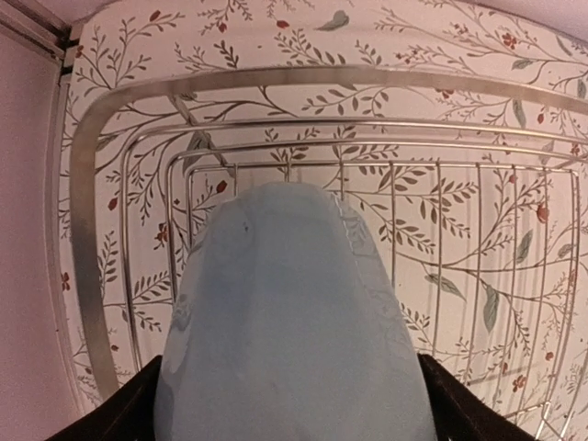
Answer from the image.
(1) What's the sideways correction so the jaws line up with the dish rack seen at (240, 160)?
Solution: Left 3.4cm.
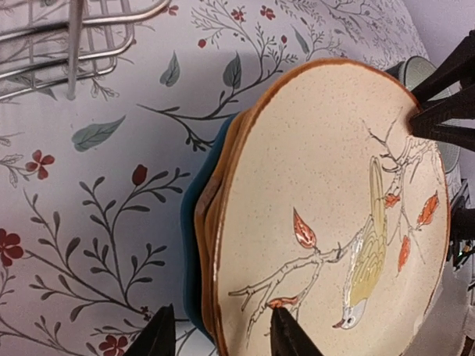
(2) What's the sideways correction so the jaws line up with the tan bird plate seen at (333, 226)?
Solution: Right 5.5cm.
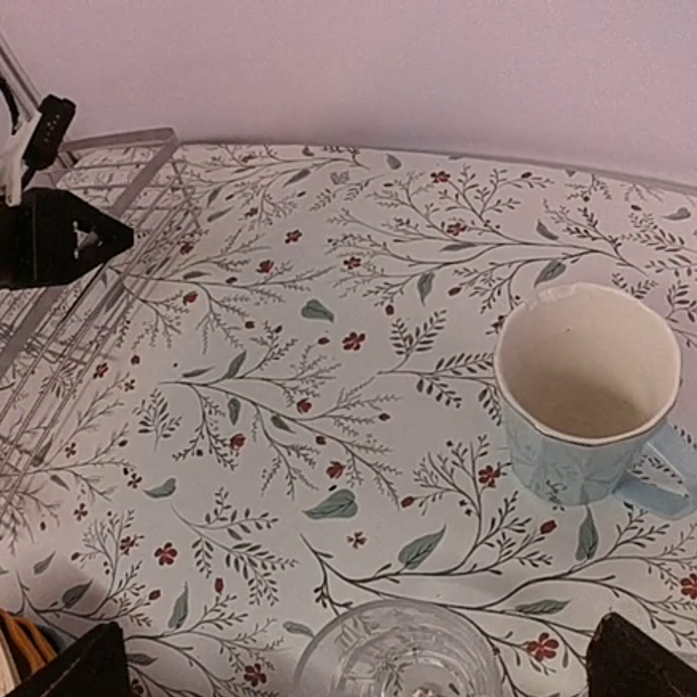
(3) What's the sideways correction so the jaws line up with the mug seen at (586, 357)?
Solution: Right 11.9cm.
